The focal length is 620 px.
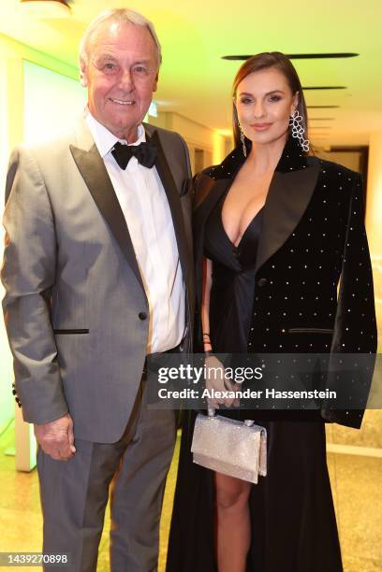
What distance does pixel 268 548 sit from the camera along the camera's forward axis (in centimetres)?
218

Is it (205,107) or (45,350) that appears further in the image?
(205,107)

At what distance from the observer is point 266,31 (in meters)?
4.59

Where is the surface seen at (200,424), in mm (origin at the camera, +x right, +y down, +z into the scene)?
(33, 469, 2076)

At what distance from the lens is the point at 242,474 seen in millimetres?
1986

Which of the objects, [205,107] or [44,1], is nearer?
[44,1]

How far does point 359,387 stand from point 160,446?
2.32ft

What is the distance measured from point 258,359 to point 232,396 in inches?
6.5

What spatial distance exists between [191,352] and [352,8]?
2904 millimetres

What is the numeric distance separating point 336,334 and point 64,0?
245 cm

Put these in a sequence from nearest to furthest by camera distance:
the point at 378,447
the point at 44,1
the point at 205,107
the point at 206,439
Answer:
the point at 206,439
the point at 44,1
the point at 378,447
the point at 205,107

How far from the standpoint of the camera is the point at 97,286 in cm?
175

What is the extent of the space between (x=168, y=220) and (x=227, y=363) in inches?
21.1

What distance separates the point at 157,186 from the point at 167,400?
2.28 ft

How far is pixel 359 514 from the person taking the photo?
123 inches

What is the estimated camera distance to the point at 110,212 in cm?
172

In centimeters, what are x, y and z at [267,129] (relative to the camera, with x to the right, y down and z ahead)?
(25, -51, 202)

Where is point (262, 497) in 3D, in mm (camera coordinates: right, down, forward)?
(254, 751, 2180)

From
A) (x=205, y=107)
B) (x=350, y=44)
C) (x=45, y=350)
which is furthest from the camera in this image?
(x=205, y=107)

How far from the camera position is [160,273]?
1.88m

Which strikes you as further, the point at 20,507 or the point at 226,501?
the point at 20,507

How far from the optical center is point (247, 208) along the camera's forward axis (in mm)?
2061

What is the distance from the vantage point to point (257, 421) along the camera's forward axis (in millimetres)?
2105
